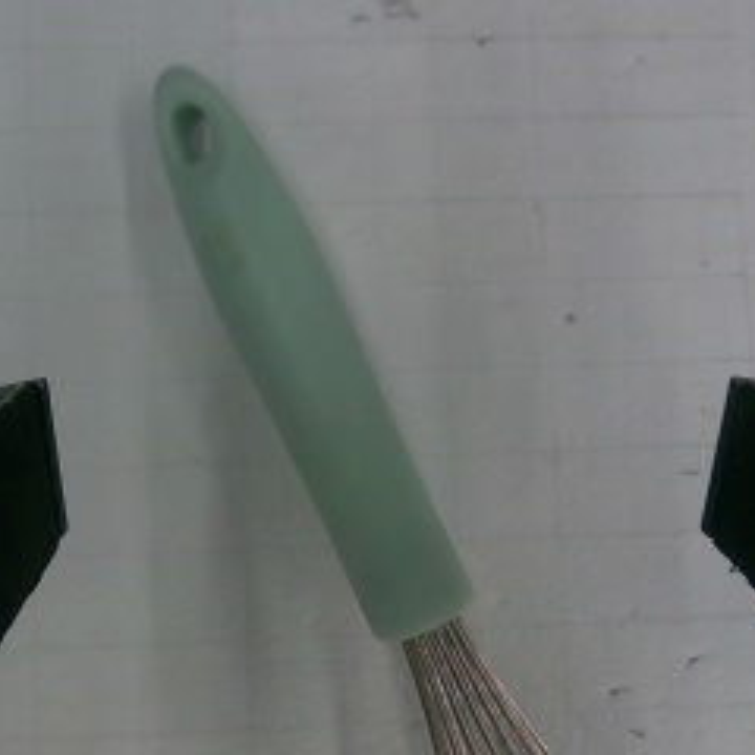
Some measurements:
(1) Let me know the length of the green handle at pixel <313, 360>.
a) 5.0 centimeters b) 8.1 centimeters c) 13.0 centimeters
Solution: c) 13.0 centimeters
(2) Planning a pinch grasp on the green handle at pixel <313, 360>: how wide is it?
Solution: 2.3 centimeters
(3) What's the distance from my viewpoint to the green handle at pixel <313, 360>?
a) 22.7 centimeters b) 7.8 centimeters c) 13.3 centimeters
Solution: c) 13.3 centimeters
